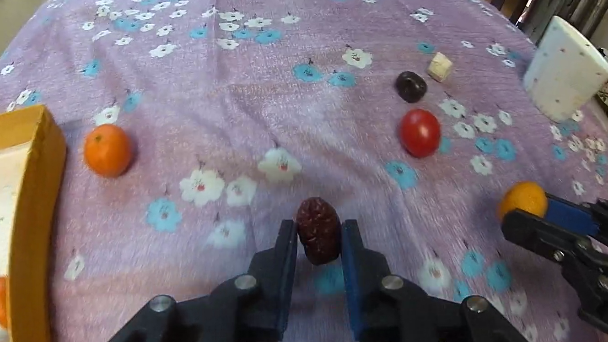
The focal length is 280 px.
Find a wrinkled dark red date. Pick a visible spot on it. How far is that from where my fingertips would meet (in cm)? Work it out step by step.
Where the fingertips would meet: at (316, 228), depth ≈ 13.1 cm
Wrinkled dark red date: at (317, 220), depth ≈ 11.9 cm
Ahead = object depth − fingertip depth = 11.9 − 13.1 = -1.2 cm
Right of the fingertips ≈ 0.1 cm
Down from the fingertips ≈ -0.7 cm
Total distance = √(ahead² + right² + down²) = √((-1.2)² + 0.1² + (-0.7)²) = 1.4 cm
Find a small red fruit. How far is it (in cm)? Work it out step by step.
Pixel: (419, 130)
Opposite edges: (419, 109), (419, 157)
Apparent size = 157 − 109 = 48 px
True size ≈ 3.2 cm
Depth = focal length × true size ÷ apparent size = 280 × 3.2 ÷ 48 = 18.7 cm
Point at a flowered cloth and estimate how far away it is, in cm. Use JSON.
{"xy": [249, 82], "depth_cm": 20.7}
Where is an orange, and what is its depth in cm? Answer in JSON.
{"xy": [106, 148], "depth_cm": 13.6}
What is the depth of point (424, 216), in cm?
16.3
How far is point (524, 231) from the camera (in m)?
0.11
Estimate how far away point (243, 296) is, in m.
0.07
